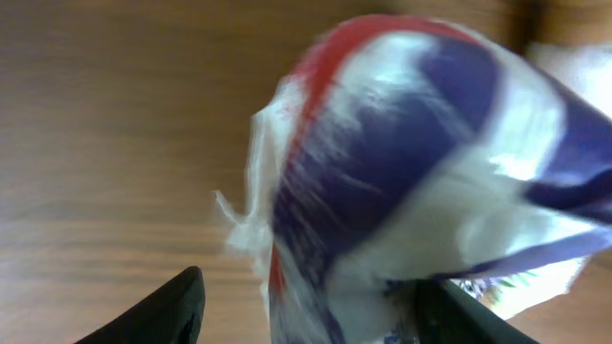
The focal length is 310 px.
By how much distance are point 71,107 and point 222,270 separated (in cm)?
11.2

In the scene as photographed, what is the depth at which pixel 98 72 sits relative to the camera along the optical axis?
0.441ft

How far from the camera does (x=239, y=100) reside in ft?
0.50

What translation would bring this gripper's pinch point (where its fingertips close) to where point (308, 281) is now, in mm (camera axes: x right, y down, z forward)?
(2, -4, -10)

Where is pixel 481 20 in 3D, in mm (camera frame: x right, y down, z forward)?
(97, -82, 167)

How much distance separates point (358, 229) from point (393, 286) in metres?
0.02

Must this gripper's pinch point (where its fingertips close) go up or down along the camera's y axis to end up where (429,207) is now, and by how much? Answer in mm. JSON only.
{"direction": "up", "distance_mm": 25}

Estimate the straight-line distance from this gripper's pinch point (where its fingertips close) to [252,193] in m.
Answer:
0.08

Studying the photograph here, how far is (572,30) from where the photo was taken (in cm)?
16.8

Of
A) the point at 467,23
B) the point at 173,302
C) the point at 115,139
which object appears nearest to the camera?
the point at 173,302

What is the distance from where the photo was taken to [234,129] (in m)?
0.16

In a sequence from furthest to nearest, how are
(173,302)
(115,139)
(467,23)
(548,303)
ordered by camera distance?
(548,303)
(467,23)
(115,139)
(173,302)

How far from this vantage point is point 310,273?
0.279ft

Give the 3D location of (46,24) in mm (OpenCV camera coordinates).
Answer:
(-104, -60, 125)

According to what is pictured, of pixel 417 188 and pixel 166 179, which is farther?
pixel 166 179

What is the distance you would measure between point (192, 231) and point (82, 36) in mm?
103

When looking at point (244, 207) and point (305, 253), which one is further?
point (244, 207)

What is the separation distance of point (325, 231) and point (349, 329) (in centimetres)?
2.6

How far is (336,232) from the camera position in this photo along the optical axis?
0.281 feet

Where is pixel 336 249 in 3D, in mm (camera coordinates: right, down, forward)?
(9, 22, 84)

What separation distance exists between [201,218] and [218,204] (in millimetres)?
12

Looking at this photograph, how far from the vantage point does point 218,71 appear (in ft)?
0.48

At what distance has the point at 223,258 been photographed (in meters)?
0.18

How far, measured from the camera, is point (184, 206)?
16.3 cm

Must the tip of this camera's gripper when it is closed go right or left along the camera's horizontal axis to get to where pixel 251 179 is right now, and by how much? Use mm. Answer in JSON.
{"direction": "left", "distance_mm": 28}

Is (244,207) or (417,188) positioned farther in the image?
(244,207)

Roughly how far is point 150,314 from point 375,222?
0.190 feet
